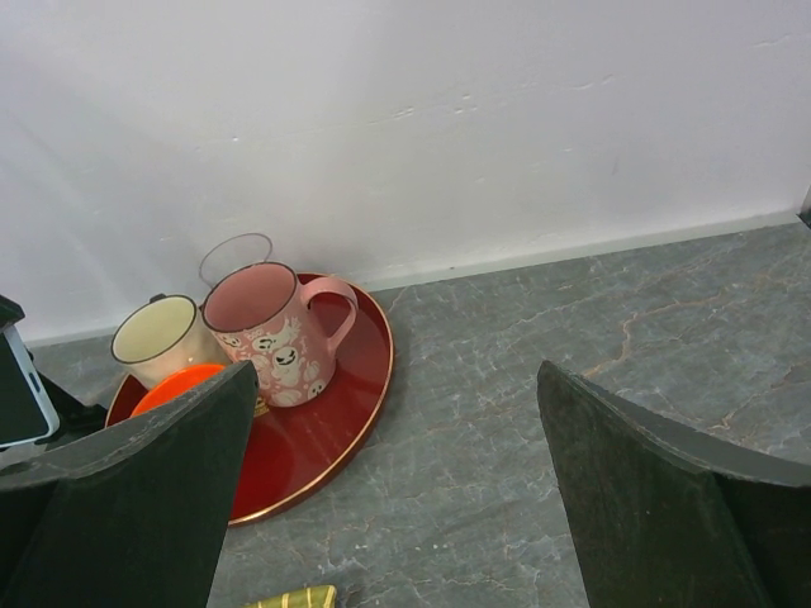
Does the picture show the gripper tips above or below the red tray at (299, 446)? Above.
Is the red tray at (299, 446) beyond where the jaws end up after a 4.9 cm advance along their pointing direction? Yes.
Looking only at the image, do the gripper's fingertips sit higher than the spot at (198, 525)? Yes.
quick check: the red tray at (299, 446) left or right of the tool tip Left.
